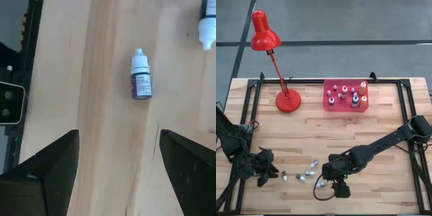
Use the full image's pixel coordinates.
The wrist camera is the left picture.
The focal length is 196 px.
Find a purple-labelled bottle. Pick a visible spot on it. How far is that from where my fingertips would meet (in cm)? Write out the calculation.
Where the fingertips would meet: pixel (124, 140), depth ≈ 10.9 cm
Purple-labelled bottle: pixel (140, 81), depth ≈ 17.9 cm
Forward = object depth - fingertip depth = 17.9 - 10.9 = 7.0 cm
Right of the fingertips ≈ 2.2 cm
Down from the fingertips ≈ -4.2 cm
Total distance = sqrt(forward^2 + right^2 + down^2) = sqrt(7.0^2 + 2.2^2 + (-4.2)^2) = 8.5 cm
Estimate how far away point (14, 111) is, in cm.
21.1
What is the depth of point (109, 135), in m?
0.202
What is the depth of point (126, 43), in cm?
20.3
